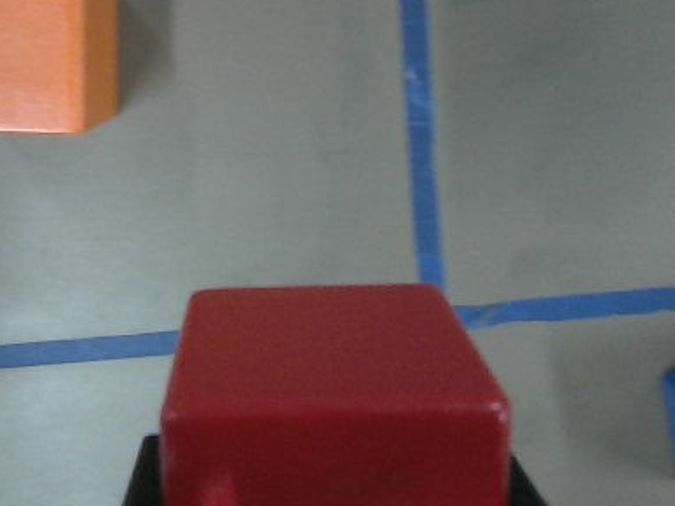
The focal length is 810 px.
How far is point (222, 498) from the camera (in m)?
0.13
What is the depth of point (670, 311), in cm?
30.7
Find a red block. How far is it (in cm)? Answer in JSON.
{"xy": [335, 440], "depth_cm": 12.5}
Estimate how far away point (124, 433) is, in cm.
32.7
